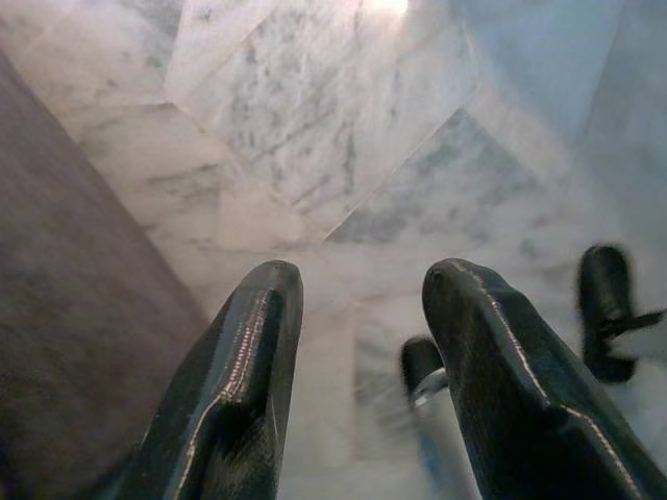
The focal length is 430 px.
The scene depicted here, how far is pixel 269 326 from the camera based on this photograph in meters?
0.073

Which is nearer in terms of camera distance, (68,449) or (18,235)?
(68,449)

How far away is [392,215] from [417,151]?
104 millimetres

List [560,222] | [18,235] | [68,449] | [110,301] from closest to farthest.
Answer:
1. [68,449]
2. [18,235]
3. [110,301]
4. [560,222]

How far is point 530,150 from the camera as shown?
0.631 m

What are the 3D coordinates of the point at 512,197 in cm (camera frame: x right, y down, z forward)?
(26.0, -7.8, 63.1)

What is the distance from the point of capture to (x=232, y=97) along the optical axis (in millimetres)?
667

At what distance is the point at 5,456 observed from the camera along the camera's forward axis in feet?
0.588

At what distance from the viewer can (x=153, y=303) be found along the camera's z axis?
1.221 feet

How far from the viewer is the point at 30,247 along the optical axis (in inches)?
10.63

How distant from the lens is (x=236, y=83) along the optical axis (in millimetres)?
667

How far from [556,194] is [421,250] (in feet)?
0.708

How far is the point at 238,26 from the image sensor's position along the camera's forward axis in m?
0.669

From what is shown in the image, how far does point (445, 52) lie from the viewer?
64.3 cm

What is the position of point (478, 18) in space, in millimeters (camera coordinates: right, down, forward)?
(214, -353, 641)

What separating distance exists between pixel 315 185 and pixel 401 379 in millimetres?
322

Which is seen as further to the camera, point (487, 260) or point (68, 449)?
point (487, 260)

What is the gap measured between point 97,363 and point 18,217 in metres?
0.117

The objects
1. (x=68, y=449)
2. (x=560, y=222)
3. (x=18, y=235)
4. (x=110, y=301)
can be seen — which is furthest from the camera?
(x=560, y=222)

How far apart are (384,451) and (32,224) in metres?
0.545

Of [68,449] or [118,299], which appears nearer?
[68,449]

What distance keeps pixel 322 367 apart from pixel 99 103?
1.818 feet

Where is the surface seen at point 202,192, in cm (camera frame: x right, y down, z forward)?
(-21.4, -9.0, 66.6)
